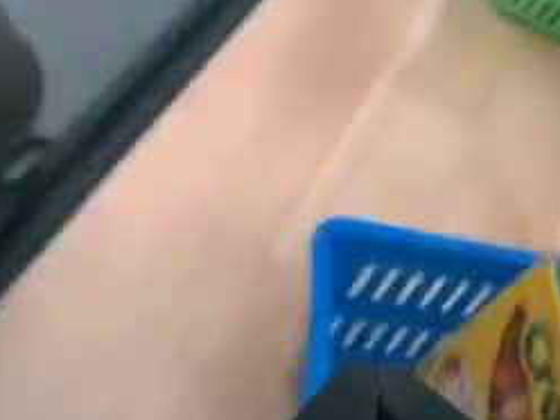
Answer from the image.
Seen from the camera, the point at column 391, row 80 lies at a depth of 12.1 inches.
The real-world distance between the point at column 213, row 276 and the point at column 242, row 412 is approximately 1.8 inches.
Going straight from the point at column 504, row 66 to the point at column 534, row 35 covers 1.4 inches.
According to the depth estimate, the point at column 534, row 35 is 14.0 inches from the camera.
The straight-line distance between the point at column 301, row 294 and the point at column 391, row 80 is 4.5 inches.
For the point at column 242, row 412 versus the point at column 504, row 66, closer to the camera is the point at column 242, row 412.
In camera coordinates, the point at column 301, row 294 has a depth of 9.3 inches.
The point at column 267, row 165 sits 10.3 inches from the camera.
